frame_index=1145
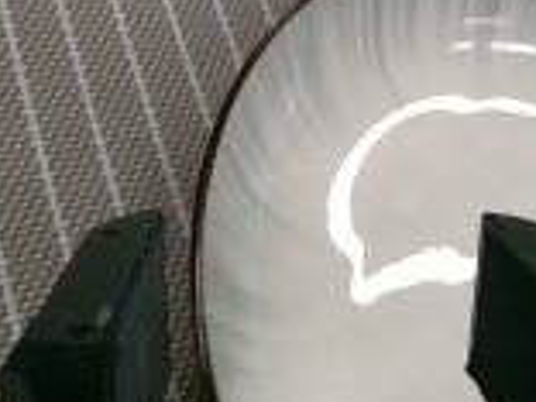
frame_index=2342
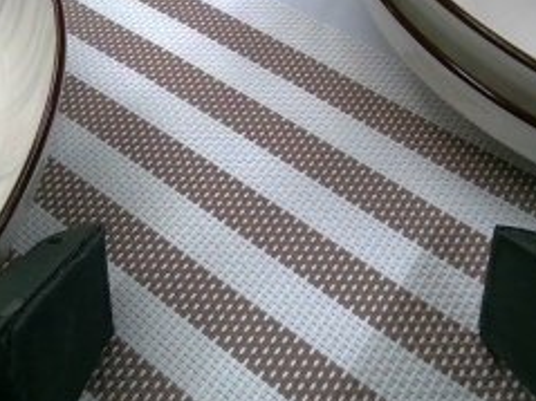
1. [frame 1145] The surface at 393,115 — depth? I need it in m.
0.178 m.
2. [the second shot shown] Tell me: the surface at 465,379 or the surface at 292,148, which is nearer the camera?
The surface at 465,379.
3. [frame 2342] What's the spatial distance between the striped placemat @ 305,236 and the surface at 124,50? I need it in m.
0.077 m.
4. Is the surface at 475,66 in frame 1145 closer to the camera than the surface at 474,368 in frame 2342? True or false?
False.
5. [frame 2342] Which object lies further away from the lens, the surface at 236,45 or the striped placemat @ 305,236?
The surface at 236,45.
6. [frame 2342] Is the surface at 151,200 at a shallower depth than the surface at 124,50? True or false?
True.
